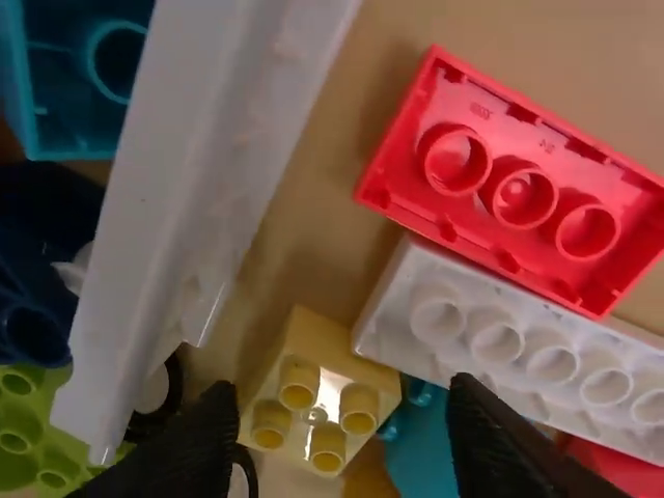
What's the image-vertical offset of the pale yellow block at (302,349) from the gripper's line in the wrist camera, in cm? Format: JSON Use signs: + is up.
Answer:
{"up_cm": 0.9}
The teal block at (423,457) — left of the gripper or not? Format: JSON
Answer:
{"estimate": false}
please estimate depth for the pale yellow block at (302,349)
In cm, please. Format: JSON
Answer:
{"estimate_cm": 9.8}
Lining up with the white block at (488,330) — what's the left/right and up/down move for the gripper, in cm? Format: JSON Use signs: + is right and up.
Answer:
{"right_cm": 3.4, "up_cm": 1.4}
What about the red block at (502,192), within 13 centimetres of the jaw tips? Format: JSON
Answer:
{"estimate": true}
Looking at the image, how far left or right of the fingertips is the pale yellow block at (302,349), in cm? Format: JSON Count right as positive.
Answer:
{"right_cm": -1.0}
